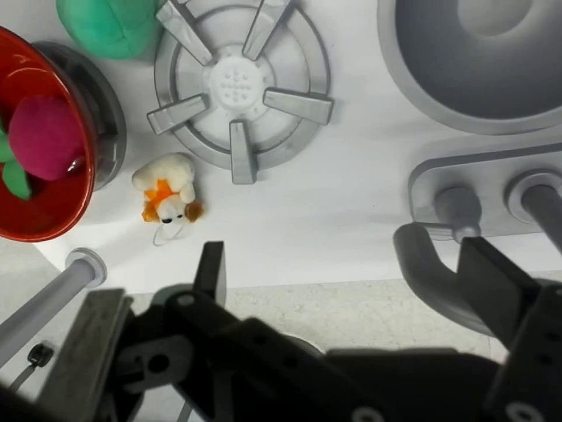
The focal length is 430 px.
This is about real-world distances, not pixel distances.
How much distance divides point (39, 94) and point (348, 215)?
0.263m

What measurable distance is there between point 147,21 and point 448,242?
0.870ft

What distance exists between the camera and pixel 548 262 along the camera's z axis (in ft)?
1.051

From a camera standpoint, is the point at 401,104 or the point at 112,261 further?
the point at 112,261

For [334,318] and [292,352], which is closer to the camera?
[292,352]

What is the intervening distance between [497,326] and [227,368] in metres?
0.092

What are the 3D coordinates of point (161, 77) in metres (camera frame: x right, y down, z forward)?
(-0.090, -0.101, 0.322)

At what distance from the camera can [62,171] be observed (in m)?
0.321

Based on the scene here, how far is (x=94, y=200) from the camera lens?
388mm

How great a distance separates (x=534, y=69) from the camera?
271mm

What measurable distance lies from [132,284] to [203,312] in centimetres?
34.0

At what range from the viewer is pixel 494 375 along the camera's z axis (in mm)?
88

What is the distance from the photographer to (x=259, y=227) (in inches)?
14.25

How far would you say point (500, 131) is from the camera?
28.8 centimetres

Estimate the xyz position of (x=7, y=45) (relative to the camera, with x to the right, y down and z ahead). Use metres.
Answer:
(-0.190, -0.115, 0.293)

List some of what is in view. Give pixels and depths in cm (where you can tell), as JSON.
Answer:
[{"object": "ring-shaped burner", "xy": [237, 81]}, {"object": "small white-and-orange plush dog", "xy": [167, 188], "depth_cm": 33.6}]

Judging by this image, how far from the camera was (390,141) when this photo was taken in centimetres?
31.1

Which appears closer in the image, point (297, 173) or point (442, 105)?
point (442, 105)
